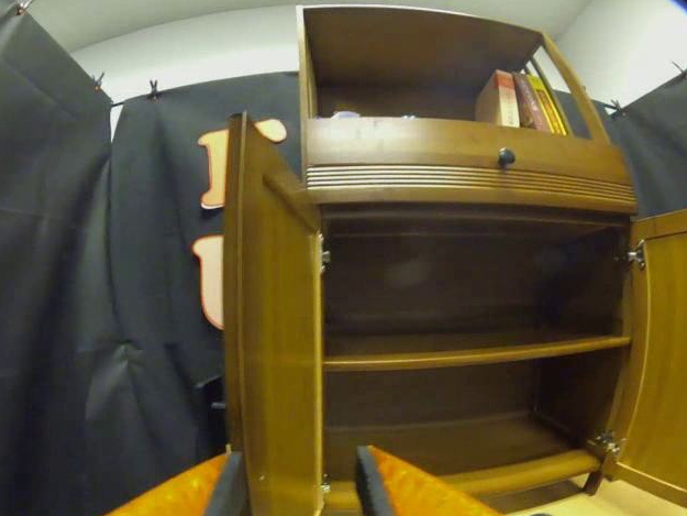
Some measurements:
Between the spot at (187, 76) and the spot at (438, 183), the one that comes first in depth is the spot at (438, 183).
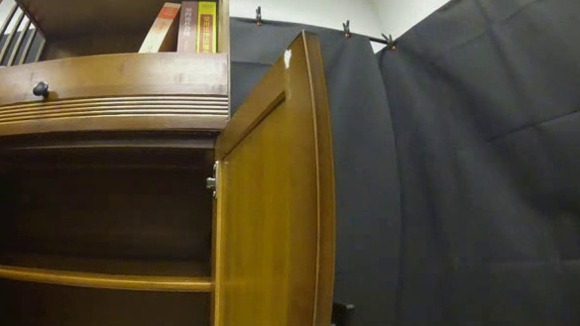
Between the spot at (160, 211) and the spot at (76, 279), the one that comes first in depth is the spot at (76, 279).
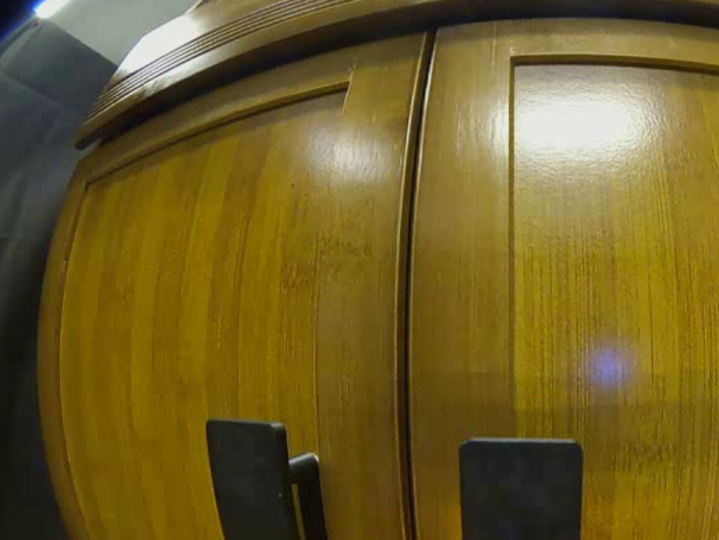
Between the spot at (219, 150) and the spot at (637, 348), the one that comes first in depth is the spot at (637, 348).
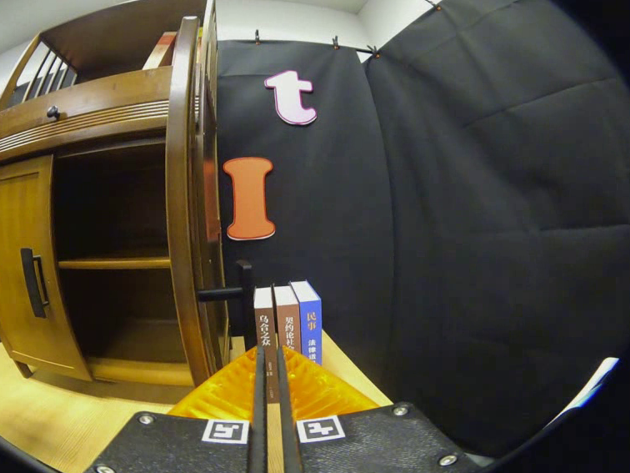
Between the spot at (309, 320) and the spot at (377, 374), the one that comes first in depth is the spot at (309, 320).
